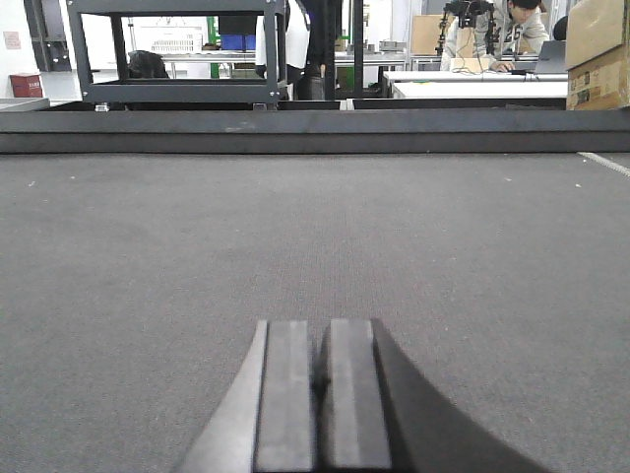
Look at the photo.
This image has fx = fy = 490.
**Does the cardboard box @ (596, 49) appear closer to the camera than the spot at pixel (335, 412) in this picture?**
Nope.

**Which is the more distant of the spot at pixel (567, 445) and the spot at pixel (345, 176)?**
spot at pixel (345, 176)

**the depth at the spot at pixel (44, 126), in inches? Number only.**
36.7

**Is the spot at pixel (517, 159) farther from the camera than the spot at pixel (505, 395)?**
Yep.

